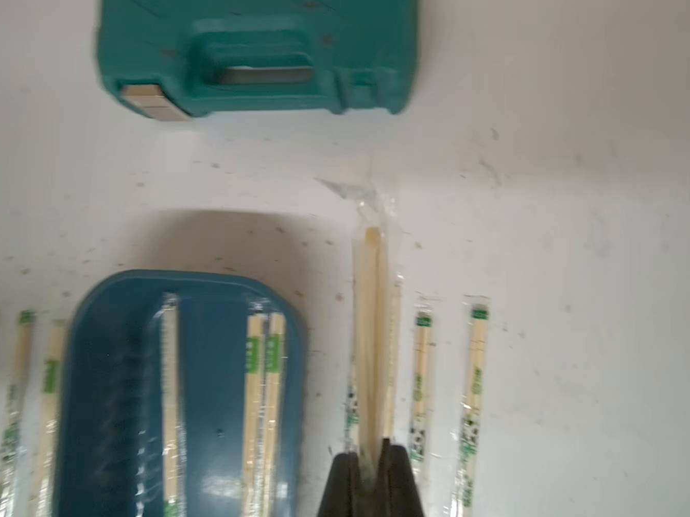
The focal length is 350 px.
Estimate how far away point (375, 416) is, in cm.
8.5
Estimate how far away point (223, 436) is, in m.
0.290
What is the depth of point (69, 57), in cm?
32.8
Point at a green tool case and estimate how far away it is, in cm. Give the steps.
Position in the image: (207, 42)
Edges: (98, 47), (416, 47)
Apparent size = 416 − 98 = 318 px
Real size ≈ 24.4 cm
Distance = focal length × real size ÷ apparent size = 350 × 24.4 ÷ 318 = 26.9 cm
